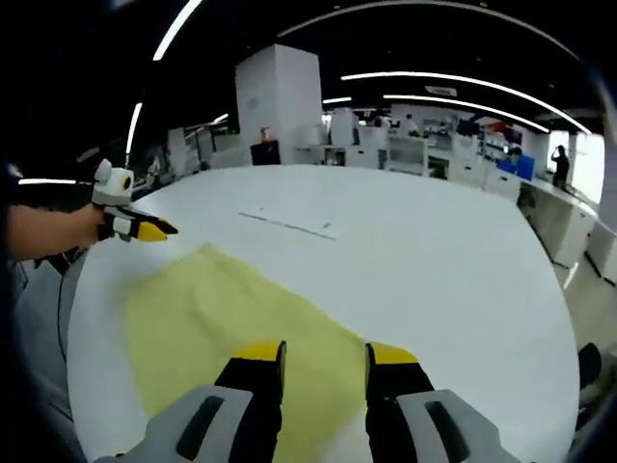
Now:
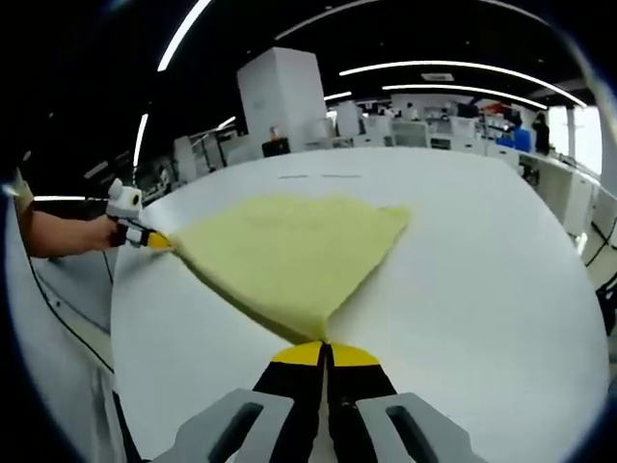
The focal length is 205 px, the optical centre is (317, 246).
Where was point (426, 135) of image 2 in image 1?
[424, 153]
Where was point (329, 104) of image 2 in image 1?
[326, 108]
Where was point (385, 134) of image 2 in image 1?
[380, 147]
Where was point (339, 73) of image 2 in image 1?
[341, 77]
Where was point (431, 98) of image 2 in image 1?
[432, 111]
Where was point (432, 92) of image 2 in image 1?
[433, 105]
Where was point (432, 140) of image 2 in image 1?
[429, 157]
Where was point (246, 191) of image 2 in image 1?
[197, 232]
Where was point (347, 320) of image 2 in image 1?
out of view
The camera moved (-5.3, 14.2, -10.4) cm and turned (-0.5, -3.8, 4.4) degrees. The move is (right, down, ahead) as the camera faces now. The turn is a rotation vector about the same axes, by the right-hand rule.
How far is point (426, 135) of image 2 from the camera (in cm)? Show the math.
In image 1: (424, 153)
Lens distortion: too large to triangulate
Depth by eye ≈ 169.6 cm
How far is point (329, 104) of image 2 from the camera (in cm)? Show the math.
In image 1: (326, 108)
Lens distortion: too large to triangulate
Depth by eye ≈ 474.9 cm
